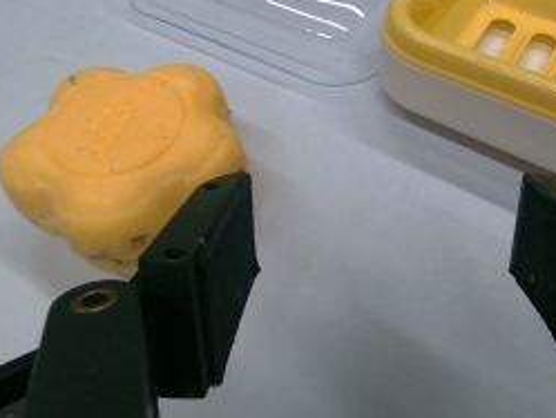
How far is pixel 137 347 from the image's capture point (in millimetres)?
60

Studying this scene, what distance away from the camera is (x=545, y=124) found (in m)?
0.130

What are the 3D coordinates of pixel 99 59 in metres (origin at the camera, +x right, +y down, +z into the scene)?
(-0.072, -0.062, 0.208)

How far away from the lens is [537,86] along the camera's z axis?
0.126 m

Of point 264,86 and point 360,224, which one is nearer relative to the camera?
point 360,224

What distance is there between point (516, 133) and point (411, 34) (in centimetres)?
4.4

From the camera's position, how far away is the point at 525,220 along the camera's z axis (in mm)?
91

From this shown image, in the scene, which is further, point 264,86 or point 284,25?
point 284,25

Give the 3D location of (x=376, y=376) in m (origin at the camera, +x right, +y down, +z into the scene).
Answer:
(0.026, 0.043, 0.124)

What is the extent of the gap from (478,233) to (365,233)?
35 mm

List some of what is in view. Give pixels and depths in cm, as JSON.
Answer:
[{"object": "orange flower-shaped soap", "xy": [123, 153], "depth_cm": 13.0}]

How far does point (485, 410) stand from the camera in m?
0.116

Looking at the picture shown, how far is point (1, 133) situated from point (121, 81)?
0.231 ft

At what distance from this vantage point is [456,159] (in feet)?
0.523

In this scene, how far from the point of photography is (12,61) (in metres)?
0.211

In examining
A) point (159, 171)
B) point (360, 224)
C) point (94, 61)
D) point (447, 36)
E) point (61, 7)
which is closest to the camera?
point (159, 171)

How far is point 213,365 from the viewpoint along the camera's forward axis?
0.247 feet

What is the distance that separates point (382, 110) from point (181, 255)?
0.405ft
